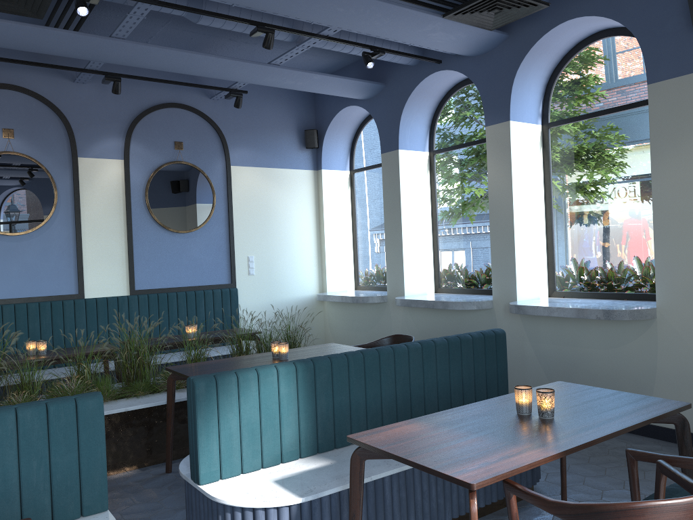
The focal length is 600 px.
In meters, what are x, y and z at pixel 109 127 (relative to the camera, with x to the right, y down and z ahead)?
(-2.64, -1.48, 6.69)

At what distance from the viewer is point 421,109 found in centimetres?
691

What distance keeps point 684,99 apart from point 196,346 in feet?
13.9

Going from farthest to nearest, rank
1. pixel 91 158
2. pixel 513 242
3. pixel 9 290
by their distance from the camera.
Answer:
pixel 91 158, pixel 9 290, pixel 513 242

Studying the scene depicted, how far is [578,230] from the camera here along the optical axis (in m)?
5.60

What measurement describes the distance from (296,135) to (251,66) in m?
2.08

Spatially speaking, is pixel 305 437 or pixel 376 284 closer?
pixel 305 437

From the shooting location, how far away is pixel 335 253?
8295 millimetres

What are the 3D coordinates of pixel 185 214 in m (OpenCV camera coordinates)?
(-1.92, -0.54, 7.17)

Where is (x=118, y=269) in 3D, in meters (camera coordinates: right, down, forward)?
(-2.56, 0.10, 6.71)

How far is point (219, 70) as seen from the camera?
5.98 metres

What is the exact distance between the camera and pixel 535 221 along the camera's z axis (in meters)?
5.77

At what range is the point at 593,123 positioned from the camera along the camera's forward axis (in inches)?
214

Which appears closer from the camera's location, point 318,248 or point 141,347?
point 141,347

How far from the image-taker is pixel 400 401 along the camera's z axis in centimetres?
351

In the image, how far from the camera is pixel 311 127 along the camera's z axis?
823 centimetres

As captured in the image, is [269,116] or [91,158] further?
[269,116]

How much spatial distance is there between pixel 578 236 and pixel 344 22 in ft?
9.42

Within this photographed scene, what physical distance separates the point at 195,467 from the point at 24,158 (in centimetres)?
470

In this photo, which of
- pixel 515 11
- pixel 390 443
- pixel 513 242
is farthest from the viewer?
pixel 513 242

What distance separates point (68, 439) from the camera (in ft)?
8.10

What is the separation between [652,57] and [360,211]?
446 centimetres

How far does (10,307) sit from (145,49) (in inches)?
114
